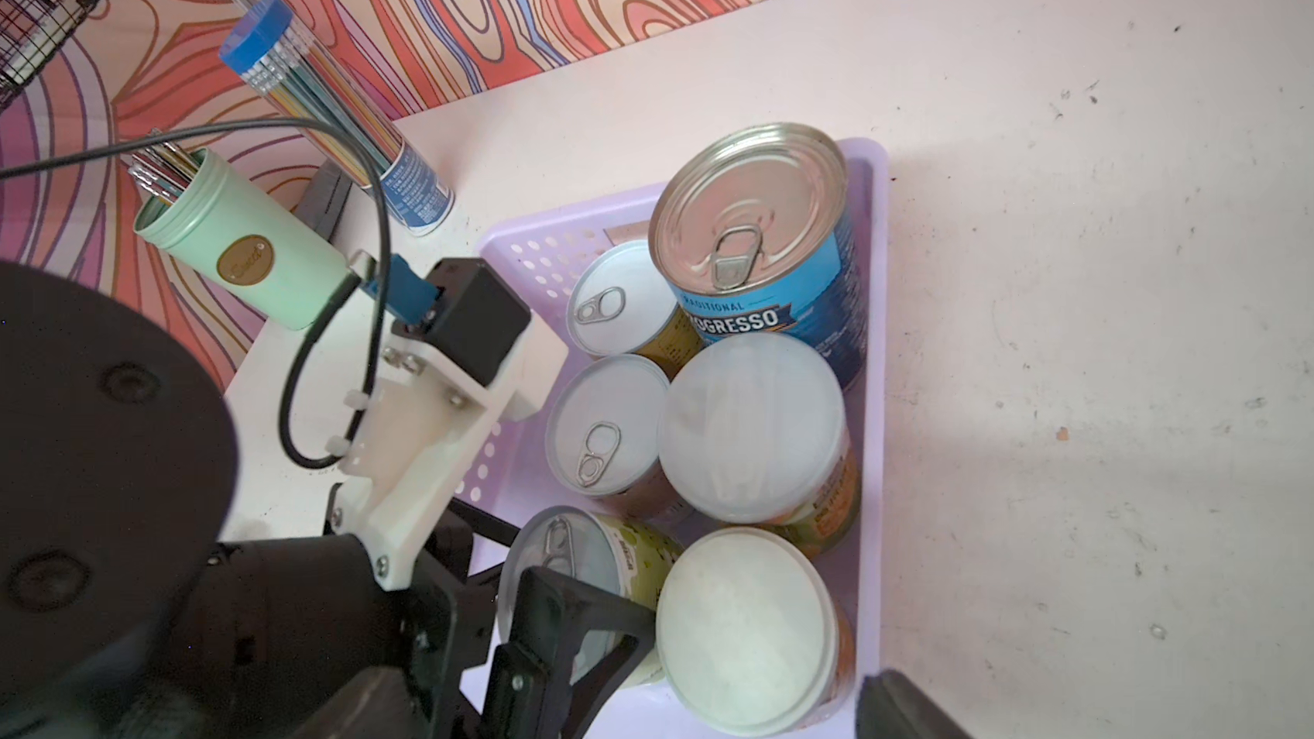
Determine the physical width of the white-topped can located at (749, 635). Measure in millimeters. 67 millimeters.
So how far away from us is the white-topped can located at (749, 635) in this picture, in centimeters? 18.8 centimeters.
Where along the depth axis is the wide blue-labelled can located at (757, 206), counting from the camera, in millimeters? 226 millimeters.
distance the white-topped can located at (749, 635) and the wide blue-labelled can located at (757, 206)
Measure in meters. 0.163 meters.
